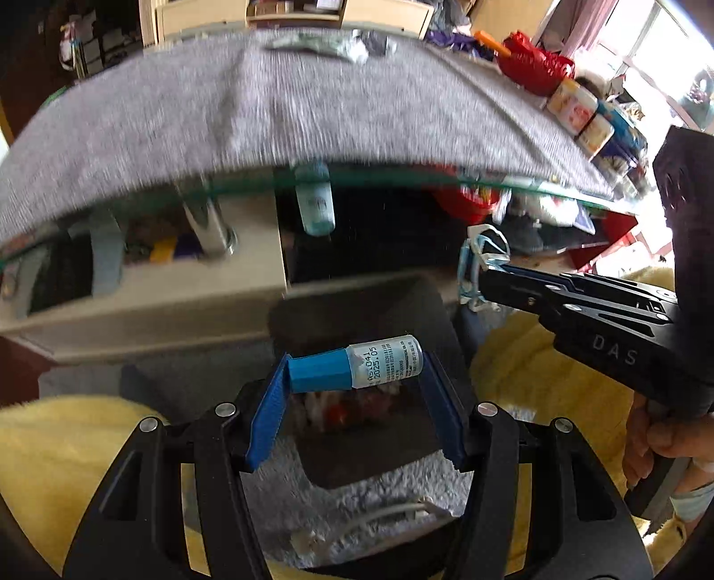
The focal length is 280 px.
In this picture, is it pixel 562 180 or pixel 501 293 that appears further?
pixel 562 180

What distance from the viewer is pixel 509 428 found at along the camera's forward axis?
63mm

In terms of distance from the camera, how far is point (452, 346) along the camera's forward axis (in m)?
0.279

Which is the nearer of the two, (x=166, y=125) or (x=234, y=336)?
(x=166, y=125)

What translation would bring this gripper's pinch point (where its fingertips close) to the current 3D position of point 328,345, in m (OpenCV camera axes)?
(-0.028, 0.021, 0.127)

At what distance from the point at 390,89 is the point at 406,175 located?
12.8 cm

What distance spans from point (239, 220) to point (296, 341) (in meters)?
0.165

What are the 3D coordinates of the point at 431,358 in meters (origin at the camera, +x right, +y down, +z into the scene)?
(0.030, 0.029, 0.106)

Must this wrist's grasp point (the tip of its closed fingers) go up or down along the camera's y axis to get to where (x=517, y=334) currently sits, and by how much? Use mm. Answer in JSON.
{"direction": "down", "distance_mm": 33}

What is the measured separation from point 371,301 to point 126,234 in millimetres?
317

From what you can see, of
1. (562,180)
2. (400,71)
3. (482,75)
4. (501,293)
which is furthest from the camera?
(482,75)

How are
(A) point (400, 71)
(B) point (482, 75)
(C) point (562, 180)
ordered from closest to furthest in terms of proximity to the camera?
(C) point (562, 180)
(A) point (400, 71)
(B) point (482, 75)

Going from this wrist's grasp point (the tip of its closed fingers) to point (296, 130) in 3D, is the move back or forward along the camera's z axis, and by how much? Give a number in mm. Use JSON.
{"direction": "forward", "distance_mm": 22}

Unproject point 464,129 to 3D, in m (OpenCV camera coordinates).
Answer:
(0.095, -0.141, 0.204)

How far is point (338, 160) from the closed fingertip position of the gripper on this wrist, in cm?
11.1

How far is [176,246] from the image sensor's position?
26.3 cm

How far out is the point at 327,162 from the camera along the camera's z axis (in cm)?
14.8

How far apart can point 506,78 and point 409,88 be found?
0.424 metres

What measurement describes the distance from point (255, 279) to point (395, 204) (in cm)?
21.9

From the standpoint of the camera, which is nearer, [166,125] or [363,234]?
[166,125]

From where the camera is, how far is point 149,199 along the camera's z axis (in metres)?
0.118

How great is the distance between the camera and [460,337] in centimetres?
53.1

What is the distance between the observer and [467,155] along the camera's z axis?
0.181 metres

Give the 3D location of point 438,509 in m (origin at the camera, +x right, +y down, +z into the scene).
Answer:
(0.129, 0.358, 0.322)

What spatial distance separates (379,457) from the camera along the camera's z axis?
0.220m

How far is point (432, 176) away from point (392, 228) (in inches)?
7.42

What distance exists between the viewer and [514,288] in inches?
5.04
